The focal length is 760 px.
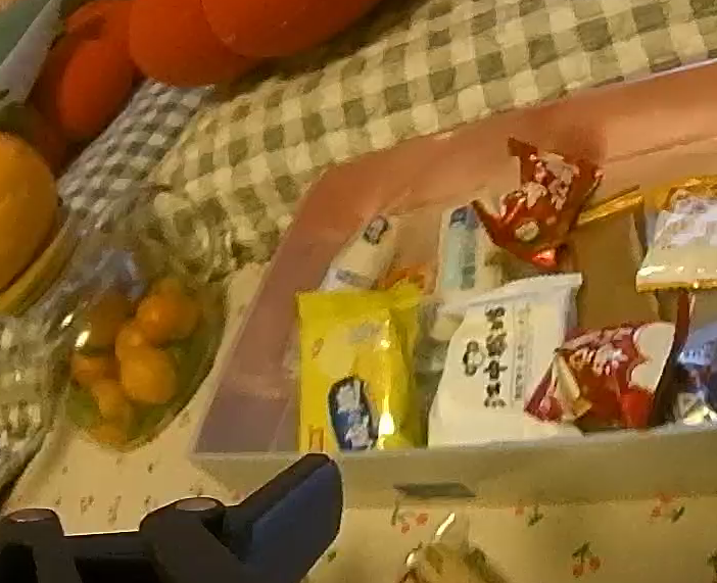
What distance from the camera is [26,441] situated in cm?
52.2

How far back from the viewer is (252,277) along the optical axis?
51.7cm

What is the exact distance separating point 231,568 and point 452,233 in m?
0.30

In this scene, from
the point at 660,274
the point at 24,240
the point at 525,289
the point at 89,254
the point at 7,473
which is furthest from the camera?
the point at 7,473

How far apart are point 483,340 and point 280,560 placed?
0.20m

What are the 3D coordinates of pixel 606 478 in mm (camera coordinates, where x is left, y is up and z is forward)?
(-81, -63, 241)

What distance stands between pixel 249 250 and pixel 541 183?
0.24 m

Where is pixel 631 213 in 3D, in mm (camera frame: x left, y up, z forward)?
(-122, 35, 327)

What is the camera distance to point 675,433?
0.21 metres

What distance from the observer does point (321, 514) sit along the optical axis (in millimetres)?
123

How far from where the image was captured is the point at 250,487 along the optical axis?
353mm

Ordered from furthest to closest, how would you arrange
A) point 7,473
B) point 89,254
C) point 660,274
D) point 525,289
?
point 7,473
point 89,254
point 525,289
point 660,274

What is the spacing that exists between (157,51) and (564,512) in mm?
416

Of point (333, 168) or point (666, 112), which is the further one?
point (333, 168)

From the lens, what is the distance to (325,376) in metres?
0.34

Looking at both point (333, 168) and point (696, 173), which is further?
point (333, 168)

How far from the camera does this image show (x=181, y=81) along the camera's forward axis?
0.54 meters

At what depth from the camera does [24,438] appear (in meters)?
0.53

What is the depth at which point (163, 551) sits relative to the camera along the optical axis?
0.09 metres

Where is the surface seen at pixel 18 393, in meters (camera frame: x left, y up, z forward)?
(0.267, -0.077, 0.548)

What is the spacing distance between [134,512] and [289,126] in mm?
257

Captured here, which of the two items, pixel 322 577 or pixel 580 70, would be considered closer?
pixel 322 577

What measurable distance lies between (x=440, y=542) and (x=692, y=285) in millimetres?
143
